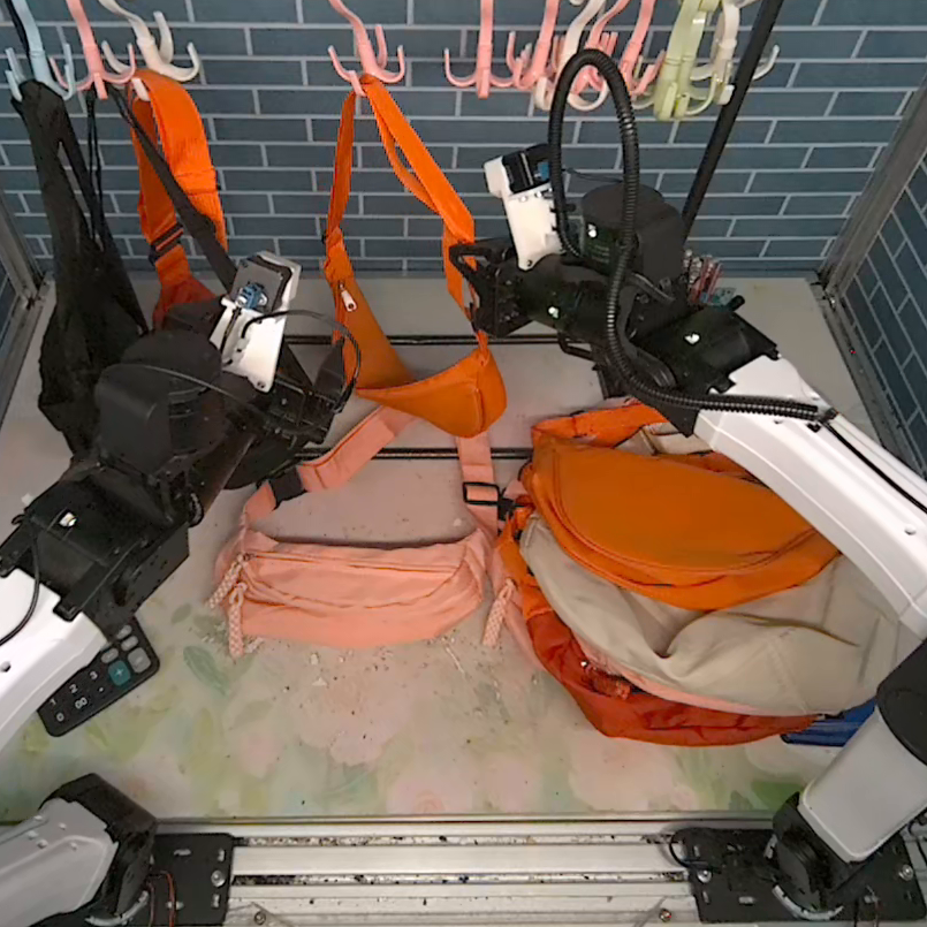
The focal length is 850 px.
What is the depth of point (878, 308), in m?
1.19
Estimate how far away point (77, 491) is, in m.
0.51
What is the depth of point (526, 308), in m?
0.68
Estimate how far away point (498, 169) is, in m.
0.67
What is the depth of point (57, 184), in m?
0.73
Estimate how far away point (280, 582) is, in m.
0.86
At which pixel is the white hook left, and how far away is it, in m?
(147, 54), 0.726 m
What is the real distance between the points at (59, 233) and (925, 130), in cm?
101.3
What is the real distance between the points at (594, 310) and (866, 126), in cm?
68.6
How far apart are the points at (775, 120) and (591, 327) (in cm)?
61.9
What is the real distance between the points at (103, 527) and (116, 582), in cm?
3.2
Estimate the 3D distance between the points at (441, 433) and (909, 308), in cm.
64.5
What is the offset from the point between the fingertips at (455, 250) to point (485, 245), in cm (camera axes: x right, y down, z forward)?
2.2, 0.3, -5.5
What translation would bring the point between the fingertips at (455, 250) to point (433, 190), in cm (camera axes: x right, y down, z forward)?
-2.1, -4.8, -3.3
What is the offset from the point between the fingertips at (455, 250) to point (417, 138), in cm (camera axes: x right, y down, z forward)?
-3.5, -9.2, -3.5
